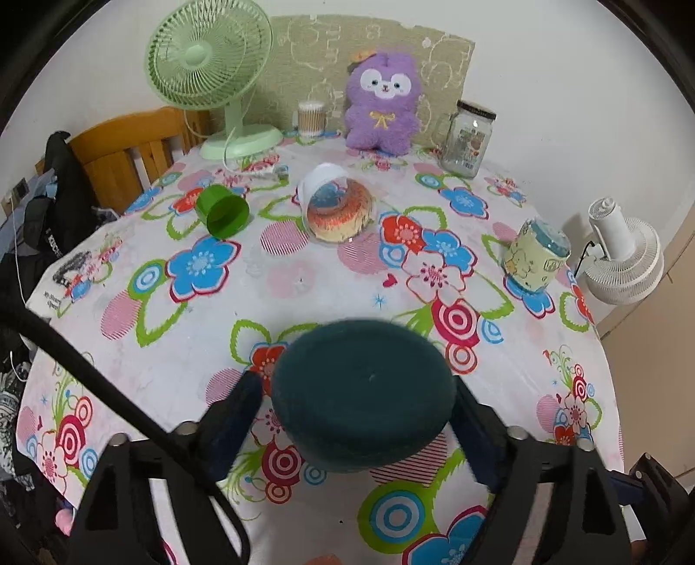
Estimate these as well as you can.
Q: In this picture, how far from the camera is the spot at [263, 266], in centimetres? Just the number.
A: 25.0
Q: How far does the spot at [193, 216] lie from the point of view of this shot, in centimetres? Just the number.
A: 29.3
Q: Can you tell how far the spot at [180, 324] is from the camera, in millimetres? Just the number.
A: 203
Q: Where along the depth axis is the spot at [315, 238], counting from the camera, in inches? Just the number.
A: 10.9
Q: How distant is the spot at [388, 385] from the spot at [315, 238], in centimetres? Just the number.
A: 22.4
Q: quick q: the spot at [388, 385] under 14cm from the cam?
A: yes
